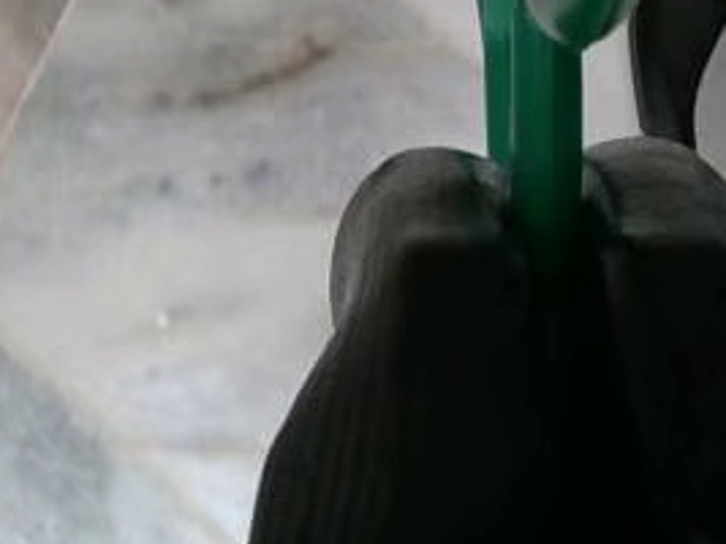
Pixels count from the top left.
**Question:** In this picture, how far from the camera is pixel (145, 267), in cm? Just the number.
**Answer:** 67.9

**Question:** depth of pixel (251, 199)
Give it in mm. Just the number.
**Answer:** 659

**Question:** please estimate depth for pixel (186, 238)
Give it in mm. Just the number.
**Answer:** 671

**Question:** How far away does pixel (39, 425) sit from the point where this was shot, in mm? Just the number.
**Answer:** 715

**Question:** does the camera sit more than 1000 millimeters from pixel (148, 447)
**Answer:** no

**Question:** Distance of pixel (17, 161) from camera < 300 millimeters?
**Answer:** no

